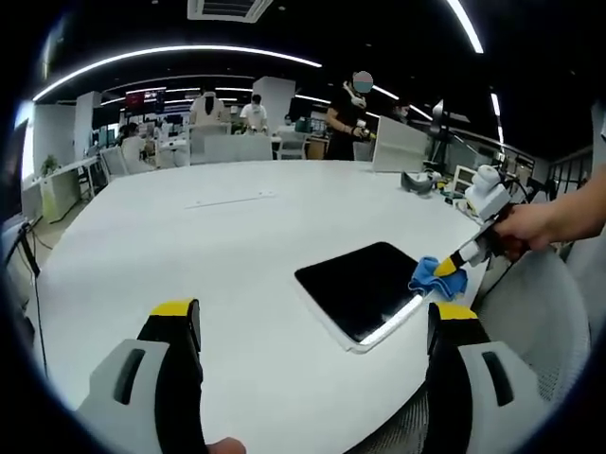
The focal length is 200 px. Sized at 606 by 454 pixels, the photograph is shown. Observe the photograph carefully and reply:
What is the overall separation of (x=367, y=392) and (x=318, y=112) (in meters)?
5.98

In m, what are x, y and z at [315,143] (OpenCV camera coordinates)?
(0.126, -2.069, 4.673)

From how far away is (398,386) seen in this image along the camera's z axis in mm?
152

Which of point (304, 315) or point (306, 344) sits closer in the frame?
point (306, 344)

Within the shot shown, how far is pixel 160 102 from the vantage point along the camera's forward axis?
5.665ft

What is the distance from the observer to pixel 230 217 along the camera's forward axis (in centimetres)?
48.7

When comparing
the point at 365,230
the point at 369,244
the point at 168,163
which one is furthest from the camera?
the point at 168,163

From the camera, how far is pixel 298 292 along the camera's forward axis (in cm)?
28.2

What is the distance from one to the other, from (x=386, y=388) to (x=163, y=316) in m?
0.22

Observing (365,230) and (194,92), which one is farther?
(194,92)

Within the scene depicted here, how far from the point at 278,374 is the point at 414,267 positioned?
1.004ft

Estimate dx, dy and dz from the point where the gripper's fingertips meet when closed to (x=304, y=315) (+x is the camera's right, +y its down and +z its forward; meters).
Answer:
(-0.006, 0.066, 0.122)

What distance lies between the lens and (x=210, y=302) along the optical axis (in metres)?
0.24

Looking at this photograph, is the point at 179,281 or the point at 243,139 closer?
the point at 179,281

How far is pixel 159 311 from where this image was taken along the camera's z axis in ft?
0.24

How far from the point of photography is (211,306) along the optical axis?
235 millimetres

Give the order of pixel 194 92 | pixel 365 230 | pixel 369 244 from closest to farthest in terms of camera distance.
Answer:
1. pixel 369 244
2. pixel 365 230
3. pixel 194 92

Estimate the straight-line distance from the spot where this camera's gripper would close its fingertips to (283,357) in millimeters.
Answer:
117

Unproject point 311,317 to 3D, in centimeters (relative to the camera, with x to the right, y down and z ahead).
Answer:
(0.2, 11.8, 24.4)

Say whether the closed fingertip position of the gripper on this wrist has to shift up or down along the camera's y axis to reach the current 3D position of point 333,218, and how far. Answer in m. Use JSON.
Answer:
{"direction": "up", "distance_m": 0.071}

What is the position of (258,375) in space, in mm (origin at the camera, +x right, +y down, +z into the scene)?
(-54, 155, 162)

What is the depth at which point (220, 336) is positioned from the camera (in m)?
0.20

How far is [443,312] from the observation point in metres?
0.08

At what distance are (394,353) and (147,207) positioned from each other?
2.422 ft

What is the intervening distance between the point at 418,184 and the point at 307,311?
2.998 feet

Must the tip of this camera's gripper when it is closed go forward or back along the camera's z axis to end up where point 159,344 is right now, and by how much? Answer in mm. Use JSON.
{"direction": "back", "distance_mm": 67}

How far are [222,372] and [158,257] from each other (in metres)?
0.27
